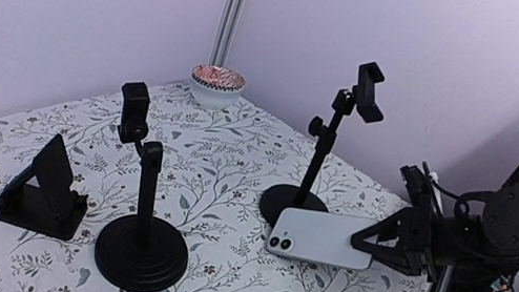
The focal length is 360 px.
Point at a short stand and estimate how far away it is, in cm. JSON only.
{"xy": [50, 210], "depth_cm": 33.4}
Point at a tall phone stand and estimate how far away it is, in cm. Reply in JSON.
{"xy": [140, 248], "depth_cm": 37.2}
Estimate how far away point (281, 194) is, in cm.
56.4
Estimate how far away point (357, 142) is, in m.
0.805
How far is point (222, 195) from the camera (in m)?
0.534
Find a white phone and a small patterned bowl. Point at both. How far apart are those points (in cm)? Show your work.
White phone: at (315, 236), depth ≈ 45.3 cm
Small patterned bowl: at (205, 85), depth ≈ 68.6 cm
Gap in the image plane ≈ 33.6 cm
Depth gap = 68.6 - 45.3 = 23.3 cm
Straight-line distance = √(gap in the image plane² + depth gap²) = √(33.6² + 23.3²) = 40.9 cm
